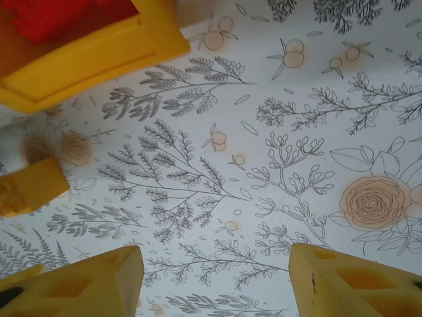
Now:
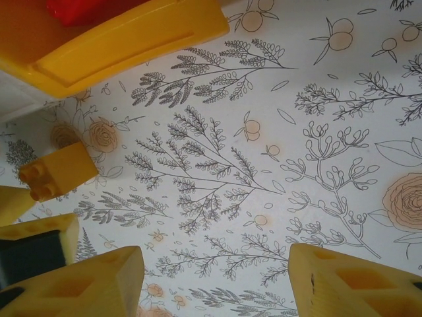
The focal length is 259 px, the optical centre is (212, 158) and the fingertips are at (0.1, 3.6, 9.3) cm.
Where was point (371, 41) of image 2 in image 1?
[320, 59]
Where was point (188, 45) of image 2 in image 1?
[153, 63]
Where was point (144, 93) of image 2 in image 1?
[114, 107]
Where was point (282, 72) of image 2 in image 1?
[243, 87]
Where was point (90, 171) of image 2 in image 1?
[62, 184]
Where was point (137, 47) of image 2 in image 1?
[104, 66]
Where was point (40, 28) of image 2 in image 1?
[5, 46]
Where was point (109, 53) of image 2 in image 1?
[77, 72]
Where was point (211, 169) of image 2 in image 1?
[182, 179]
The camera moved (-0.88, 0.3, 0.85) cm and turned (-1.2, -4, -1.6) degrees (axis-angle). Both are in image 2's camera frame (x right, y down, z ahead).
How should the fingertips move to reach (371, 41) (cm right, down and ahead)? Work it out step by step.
Same point in image 1: (320, 59)
Lens distortion: small
Without the rotation = (320, 59) rotated by (1.2, 4, 1.6) degrees = (346, 53)
Shift in x = 346 - 371 = -25 px
Pixels from centre = 346 - 212 = 134 px
Depth = (focal length · move right - pixels from centre · move ahead) / shift = (259 · (-0.88) - 134 · 0.85) / (-25) = (-227.92 - 113.9) / (-25) = -341.82 / (-25) = 13.7 cm
Right of the camera = (x - centre x) · depth / focal length = (371 - 212) · 13.7 / 259 = 8.4 cm
Down from the camera = (y - centre y) · depth / focal length = (41 - 158) · 13.7 / 259 = -6.2 cm
Offset = (right, down, depth) - fingertips = (8.4, -6.2, 13.7) - (0.1, 3.6, 9.3) = (8.3, -9.8, 4.4) cm
Would the fingertips close on that exact spot? no
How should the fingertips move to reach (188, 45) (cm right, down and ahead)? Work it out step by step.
Same point in image 1: (153, 63)
Lens distortion: small, but the parallax is too slight for a reliable depth
Depth by eye ≈ 12.9 cm
Right of the camera = (x - centre x) · depth / focal length = (188 - 212) · 12.9 / 259 = -1.2 cm
Down from the camera = (y - centre y) · depth / focal length = (45 - 158) · 12.9 / 259 = -5.6 cm
Offset = (right, down, depth) - fingertips = (-1.2, -5.6, 12.9) - (0.1, 3.6, 9.3) = (-1.3, -9.2, 3.6) cm
Would the fingertips close on that exact spot? no
